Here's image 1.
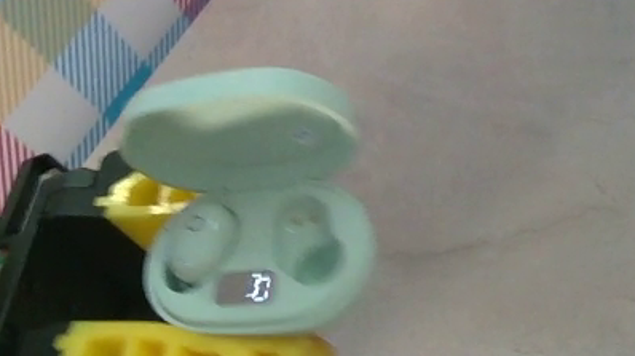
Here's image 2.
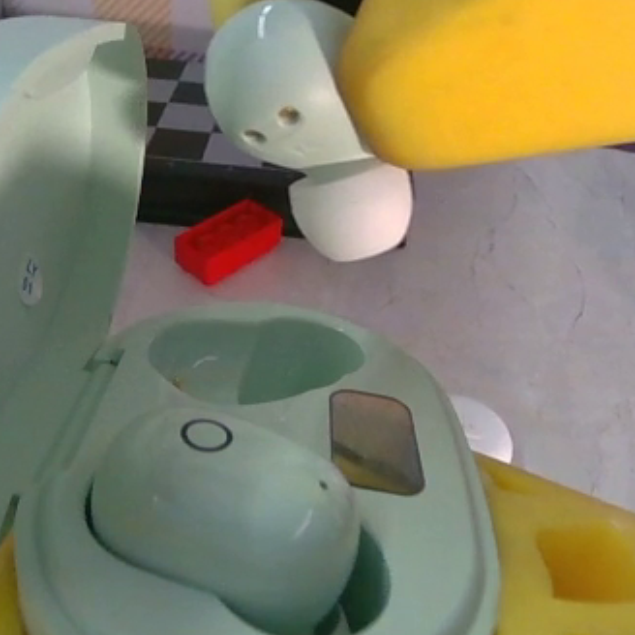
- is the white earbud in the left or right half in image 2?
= left
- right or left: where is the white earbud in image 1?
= left
